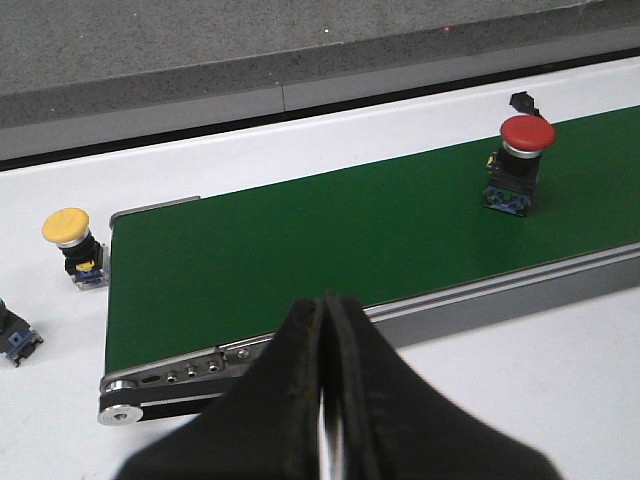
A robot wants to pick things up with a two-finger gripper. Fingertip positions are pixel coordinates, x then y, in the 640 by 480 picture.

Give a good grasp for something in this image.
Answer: [[479, 152], [560, 170]]

